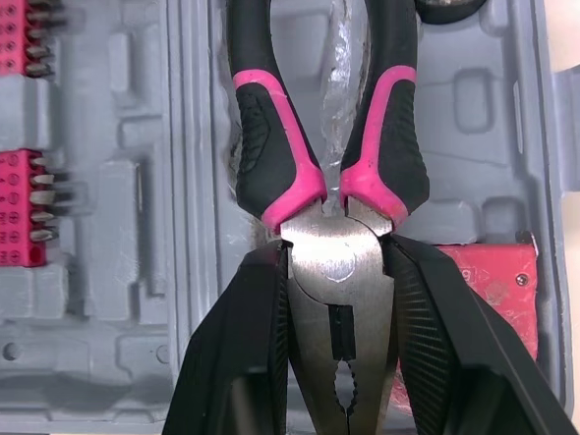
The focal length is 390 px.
From where this photo was taken, how far away is point column 248, row 134 (inches)? Round it. Digits only.
4
Give me the depth of point column 415, row 403. (in inches) Round it. Digits only.
3
Not the pixel distance, the real one: how far is point column 248, row 134 from point column 311, row 215 (inches)? Round it. Digits only.
1
